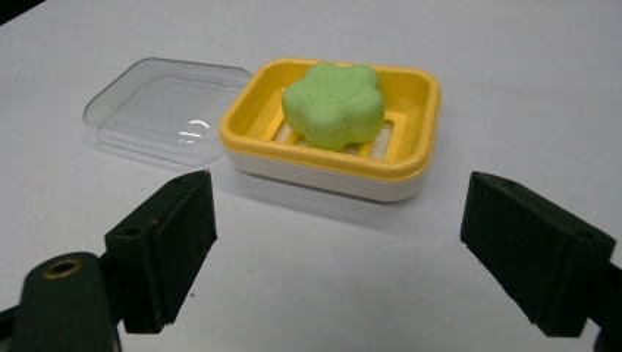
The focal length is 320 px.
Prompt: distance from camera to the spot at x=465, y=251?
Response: 16.9 cm

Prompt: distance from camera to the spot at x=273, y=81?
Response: 24.3 cm

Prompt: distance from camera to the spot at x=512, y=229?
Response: 8.1 cm

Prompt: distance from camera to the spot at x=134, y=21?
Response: 40.9 cm

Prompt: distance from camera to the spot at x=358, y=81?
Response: 19.5 cm

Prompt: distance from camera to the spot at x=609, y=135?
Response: 20.4 cm

